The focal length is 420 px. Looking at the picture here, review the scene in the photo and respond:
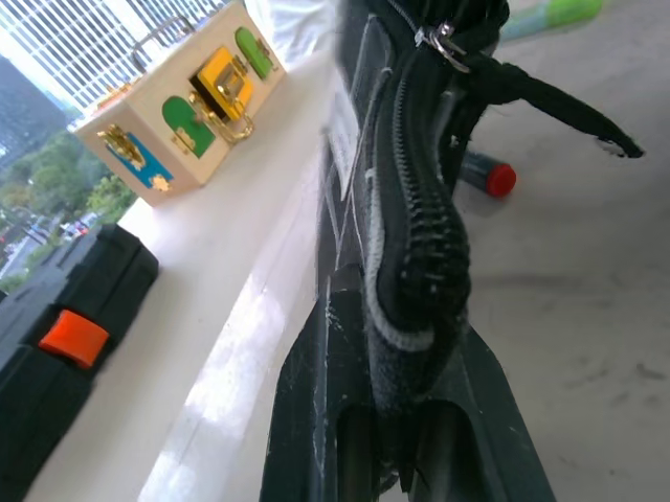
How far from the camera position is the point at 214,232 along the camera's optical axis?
0.36 metres

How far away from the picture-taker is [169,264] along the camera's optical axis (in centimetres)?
36.8

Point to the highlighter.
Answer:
(550, 14)

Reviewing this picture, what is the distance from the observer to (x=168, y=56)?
0.43 m

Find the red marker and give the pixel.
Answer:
(489,176)

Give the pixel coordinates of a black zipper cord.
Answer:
(554, 104)

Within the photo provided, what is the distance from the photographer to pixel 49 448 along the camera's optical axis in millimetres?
260

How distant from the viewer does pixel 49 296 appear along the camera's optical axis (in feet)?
0.97

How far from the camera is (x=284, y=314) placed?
0.23 metres

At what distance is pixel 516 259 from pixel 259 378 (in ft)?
0.43

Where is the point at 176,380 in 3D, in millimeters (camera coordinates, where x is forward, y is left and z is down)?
(243, 93, 74)

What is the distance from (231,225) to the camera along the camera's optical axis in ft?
1.15

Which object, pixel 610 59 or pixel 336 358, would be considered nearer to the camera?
pixel 336 358

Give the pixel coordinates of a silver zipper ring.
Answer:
[447,45]

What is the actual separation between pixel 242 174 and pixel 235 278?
0.16 metres

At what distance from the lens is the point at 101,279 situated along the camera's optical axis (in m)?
0.31

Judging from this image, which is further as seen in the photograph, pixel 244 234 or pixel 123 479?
pixel 244 234

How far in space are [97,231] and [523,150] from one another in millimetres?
317

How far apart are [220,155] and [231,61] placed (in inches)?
4.85

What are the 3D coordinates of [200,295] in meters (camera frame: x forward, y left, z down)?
(0.299, 0.097, 0.030)
